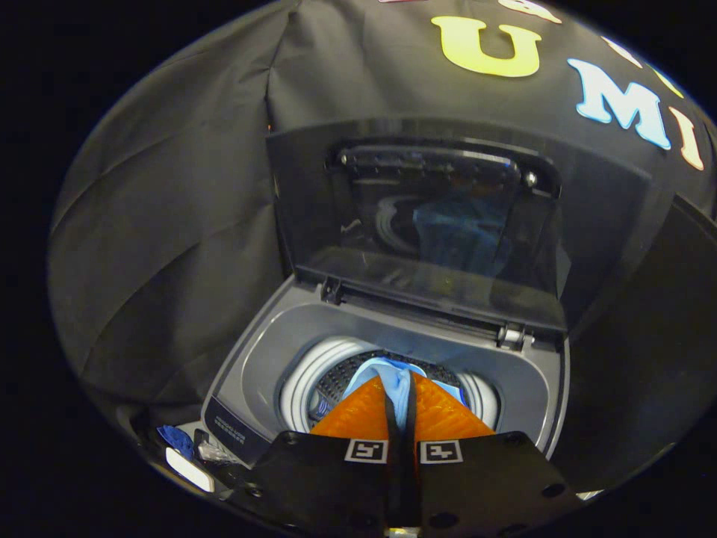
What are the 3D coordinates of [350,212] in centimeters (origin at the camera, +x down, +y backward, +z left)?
(-6.4, -23.9, 0.9)

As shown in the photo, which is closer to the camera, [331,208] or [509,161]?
[509,161]

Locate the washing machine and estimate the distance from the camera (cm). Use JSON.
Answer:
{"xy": [273, 351], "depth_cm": 29.8}

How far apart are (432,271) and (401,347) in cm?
13.5

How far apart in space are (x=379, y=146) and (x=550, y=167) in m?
0.133

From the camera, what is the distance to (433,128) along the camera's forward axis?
0.146 m

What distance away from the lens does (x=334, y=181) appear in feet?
0.721

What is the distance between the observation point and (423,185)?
17.8cm

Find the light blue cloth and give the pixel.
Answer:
(387, 373)

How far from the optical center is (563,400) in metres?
0.136

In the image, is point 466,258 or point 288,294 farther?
point 288,294

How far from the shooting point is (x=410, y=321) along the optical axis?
28.3 centimetres

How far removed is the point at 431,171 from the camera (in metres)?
0.164

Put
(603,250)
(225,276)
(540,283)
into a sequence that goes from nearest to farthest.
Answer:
(603,250)
(540,283)
(225,276)

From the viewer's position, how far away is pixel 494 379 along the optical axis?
0.238 m

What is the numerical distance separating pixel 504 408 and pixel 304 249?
344mm

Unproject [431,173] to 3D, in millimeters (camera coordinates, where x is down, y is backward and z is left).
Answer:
(-83, -165, -51)

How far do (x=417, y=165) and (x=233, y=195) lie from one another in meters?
0.571

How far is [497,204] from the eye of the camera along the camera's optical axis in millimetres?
158
